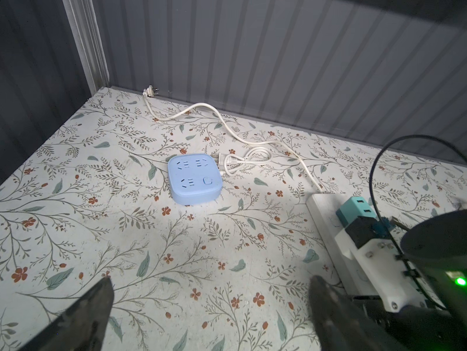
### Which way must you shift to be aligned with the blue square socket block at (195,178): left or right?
left

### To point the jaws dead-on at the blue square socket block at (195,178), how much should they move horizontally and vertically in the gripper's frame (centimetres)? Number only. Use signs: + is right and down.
[-2.4, 8.3]

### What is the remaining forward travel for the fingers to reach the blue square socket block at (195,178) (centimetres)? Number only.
26.8

